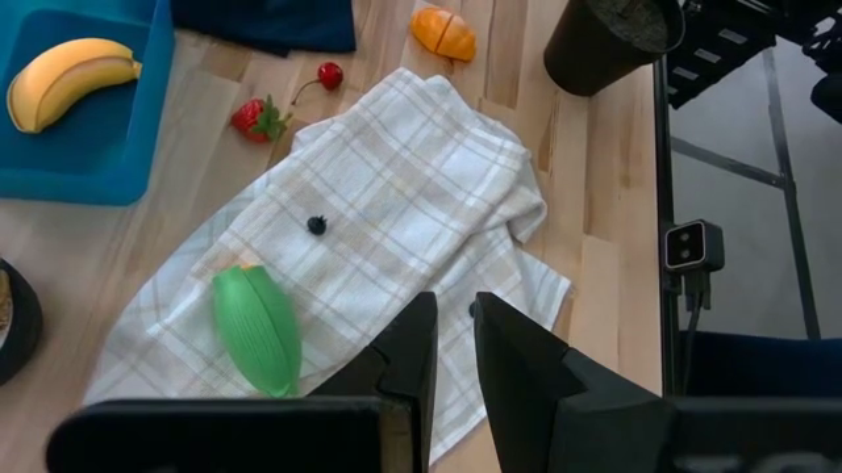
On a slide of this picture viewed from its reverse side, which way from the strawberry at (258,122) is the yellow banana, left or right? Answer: Right.
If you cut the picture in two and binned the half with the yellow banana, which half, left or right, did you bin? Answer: Left.
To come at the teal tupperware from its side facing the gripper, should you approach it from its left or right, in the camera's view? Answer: Right.
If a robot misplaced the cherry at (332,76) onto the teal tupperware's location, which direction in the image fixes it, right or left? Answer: Right.
